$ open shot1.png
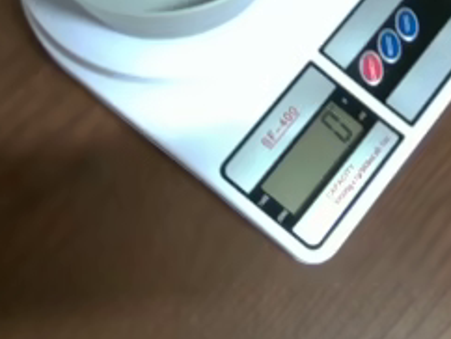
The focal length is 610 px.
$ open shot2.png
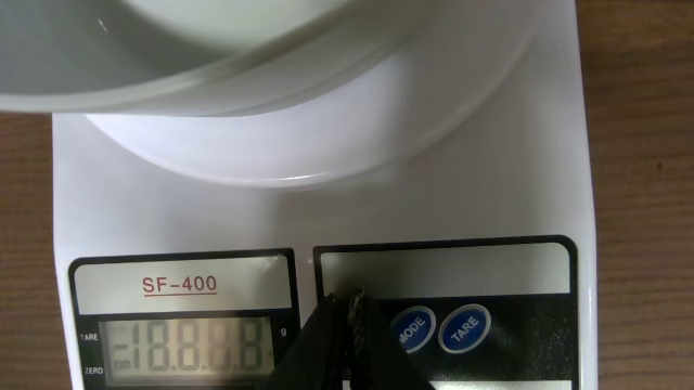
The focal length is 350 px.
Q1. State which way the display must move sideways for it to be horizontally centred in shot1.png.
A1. Left

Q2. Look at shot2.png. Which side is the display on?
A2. Left

